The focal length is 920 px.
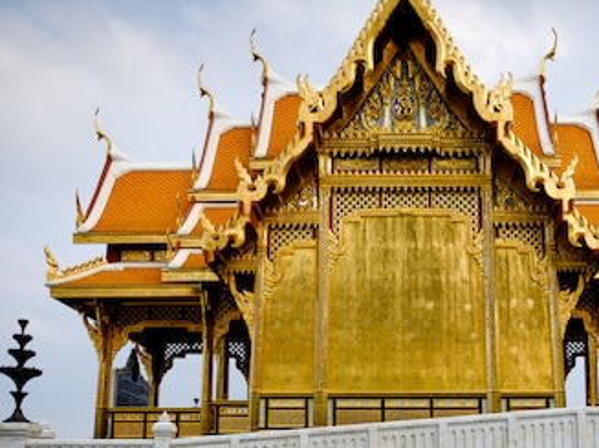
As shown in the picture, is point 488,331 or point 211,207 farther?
point 211,207

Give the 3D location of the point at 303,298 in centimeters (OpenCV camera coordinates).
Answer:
(6, 108, 1330)

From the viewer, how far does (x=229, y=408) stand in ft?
45.4

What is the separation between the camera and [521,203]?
43.8 ft

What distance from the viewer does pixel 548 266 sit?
12972mm

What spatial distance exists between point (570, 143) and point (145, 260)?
8.19m

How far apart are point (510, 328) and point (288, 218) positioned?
142 inches

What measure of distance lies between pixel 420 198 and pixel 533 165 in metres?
1.77

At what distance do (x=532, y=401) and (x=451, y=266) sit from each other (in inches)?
87.9

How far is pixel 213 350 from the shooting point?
48.5 ft

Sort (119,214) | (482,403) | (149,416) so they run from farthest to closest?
(119,214)
(149,416)
(482,403)

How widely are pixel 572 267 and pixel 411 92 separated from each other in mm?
3568

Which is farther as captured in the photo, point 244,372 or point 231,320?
point 244,372

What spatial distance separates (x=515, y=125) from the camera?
16218mm

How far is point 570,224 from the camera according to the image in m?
12.3

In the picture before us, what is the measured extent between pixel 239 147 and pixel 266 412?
6.25 metres

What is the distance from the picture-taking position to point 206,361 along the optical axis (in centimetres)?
1450

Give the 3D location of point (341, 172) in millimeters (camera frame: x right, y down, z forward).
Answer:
(633, -765, 13793)

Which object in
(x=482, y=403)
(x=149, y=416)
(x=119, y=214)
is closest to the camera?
(x=482, y=403)

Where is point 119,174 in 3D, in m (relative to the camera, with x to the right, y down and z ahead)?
(-3.54, -0.98, 18.86)

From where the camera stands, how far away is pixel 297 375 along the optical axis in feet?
42.6

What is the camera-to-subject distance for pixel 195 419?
14.3 metres

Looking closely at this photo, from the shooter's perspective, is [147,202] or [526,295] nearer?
[526,295]
